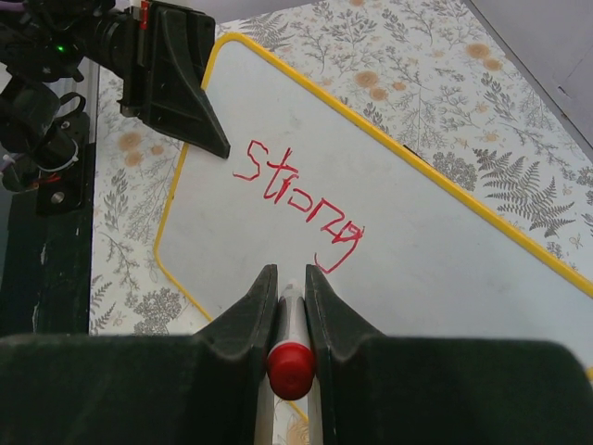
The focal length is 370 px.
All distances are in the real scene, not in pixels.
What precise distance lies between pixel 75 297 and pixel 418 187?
448 mm

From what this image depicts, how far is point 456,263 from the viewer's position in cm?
24.5

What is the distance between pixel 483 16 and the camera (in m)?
0.669

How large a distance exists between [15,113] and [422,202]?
49.2cm

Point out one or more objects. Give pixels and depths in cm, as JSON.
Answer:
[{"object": "red-capped white marker", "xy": [290, 357], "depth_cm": 7.9}]

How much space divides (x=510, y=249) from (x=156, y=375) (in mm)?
242

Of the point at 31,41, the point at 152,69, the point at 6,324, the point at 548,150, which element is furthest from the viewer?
the point at 548,150

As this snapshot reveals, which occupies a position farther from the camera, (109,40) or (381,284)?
(109,40)

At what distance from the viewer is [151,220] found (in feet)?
1.683

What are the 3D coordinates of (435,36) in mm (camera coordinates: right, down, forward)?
(249, -340, 646)

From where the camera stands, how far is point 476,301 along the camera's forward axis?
9.56 inches

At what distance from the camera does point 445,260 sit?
249mm

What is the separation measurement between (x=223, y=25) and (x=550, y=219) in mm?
660

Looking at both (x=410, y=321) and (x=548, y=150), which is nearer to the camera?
(x=410, y=321)

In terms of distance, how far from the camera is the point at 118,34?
12.46 inches

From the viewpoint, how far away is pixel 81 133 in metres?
0.595

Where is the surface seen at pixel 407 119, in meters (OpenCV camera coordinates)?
(0.171, -0.166, 0.562)

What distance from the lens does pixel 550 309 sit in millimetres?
220
